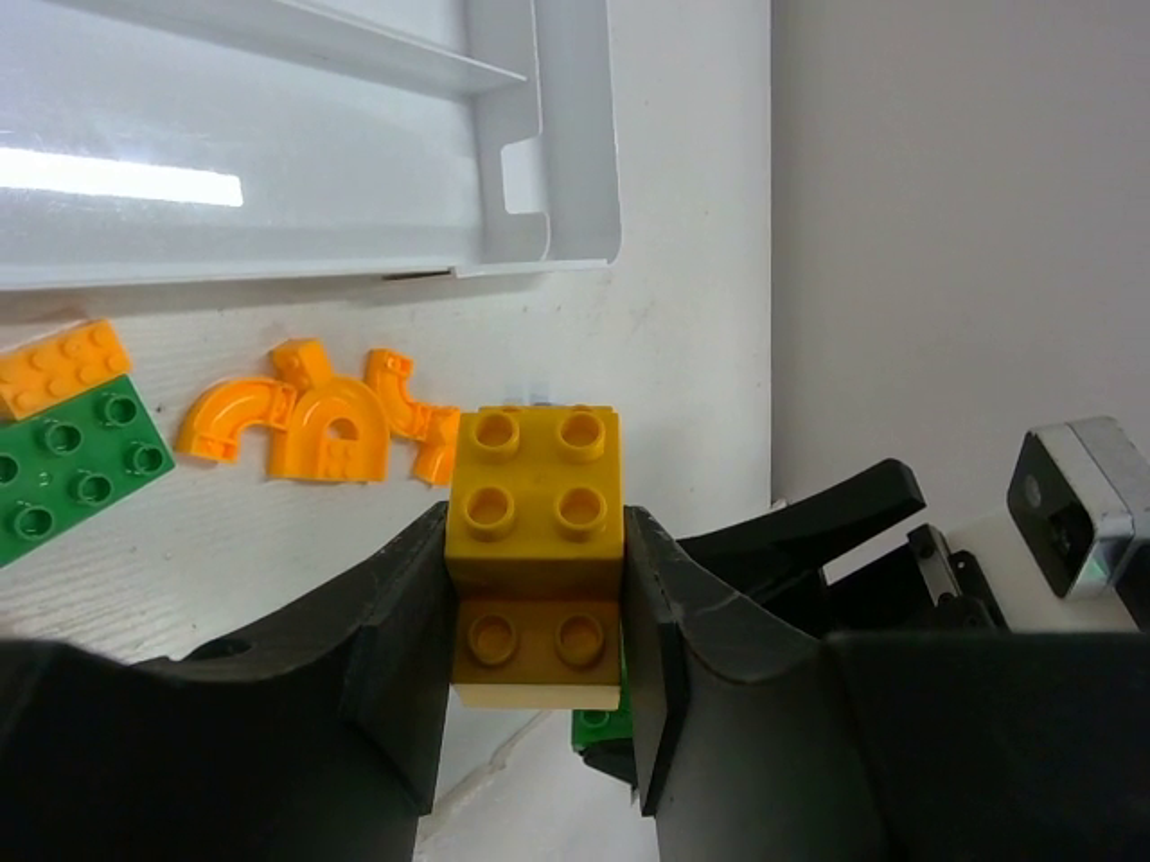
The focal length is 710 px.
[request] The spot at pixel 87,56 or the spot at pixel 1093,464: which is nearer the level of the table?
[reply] The spot at pixel 87,56
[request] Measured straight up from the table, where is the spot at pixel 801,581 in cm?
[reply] Approximately 15.7 centimetres
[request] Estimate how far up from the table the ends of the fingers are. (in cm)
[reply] Approximately 14.2 centimetres
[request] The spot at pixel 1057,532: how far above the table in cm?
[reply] Approximately 23.8 centimetres
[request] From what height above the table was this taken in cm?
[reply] Approximately 22.4 centimetres
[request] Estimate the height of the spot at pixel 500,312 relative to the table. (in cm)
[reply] Approximately 0.0 centimetres
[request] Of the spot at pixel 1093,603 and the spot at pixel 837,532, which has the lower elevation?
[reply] The spot at pixel 837,532
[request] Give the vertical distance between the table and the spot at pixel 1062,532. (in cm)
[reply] Approximately 23.9 centimetres
